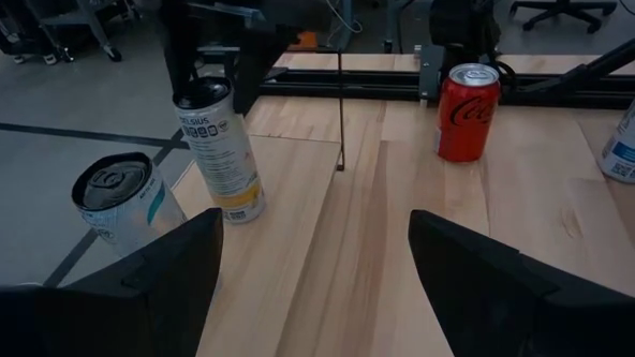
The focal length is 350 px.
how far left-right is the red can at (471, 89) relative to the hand 19.6cm to the right
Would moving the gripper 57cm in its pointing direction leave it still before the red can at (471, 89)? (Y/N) N
